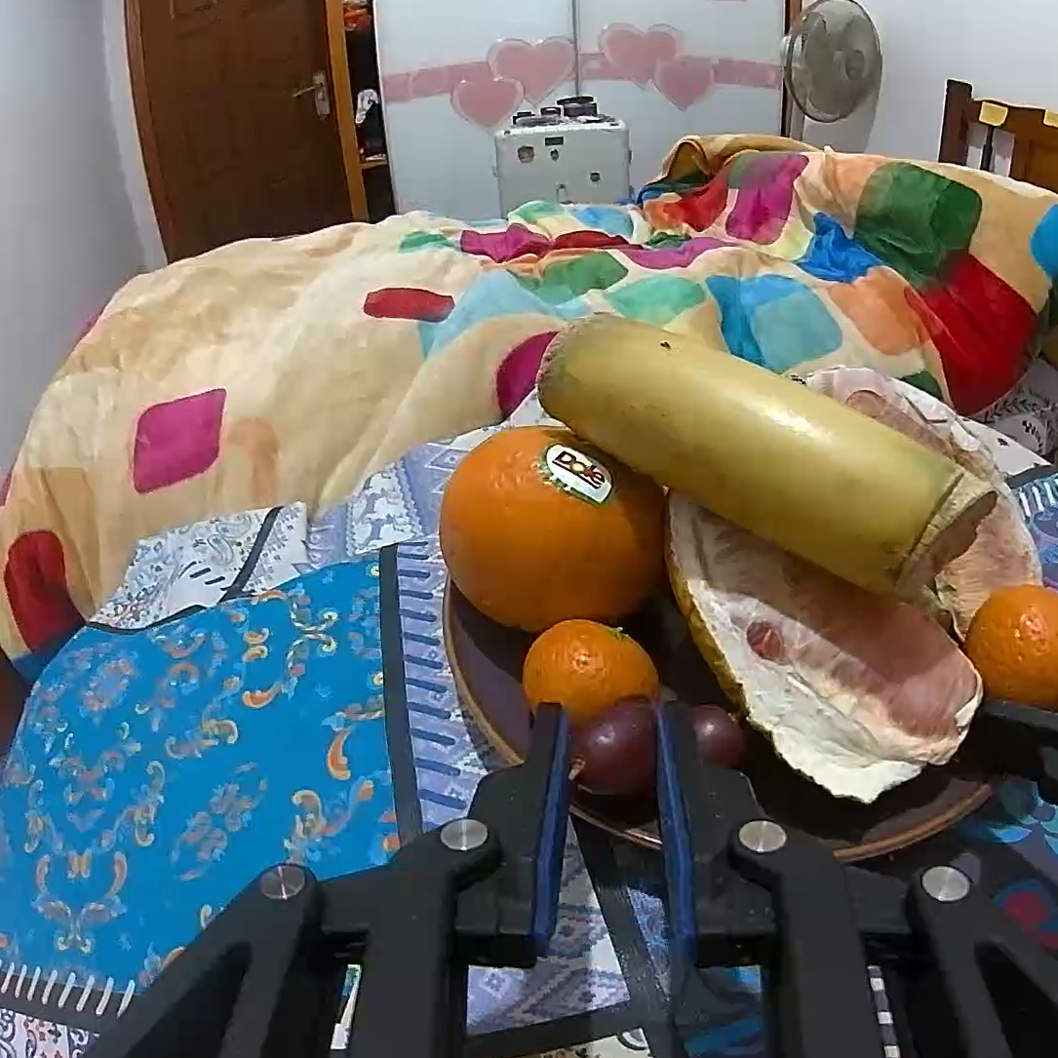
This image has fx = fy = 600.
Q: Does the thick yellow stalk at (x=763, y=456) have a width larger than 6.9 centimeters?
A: no
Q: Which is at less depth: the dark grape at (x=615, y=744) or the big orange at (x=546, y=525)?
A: the dark grape
